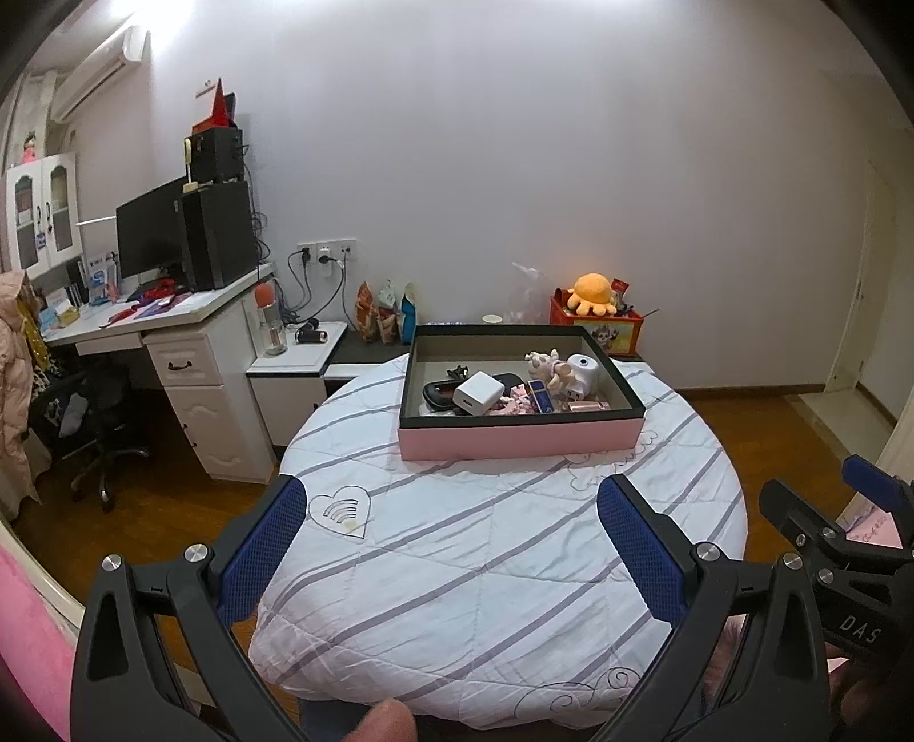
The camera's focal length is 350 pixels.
1. The white striped cloth at [471, 591] doesn't move, so does the pink box at [493, 349] have to travel farther from the camera or closer to the camera to get to it? Answer in JSON.
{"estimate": "closer"}
2. When the white charger cube at [477, 395] is moved over to the white striped cloth at [471, 591], does it end up farther from the camera or closer to it? Answer in JSON.
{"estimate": "closer"}
3. Does the width of the white charger cube at [477, 395] exceed 3.1 cm? Answer in JSON.
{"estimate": true}
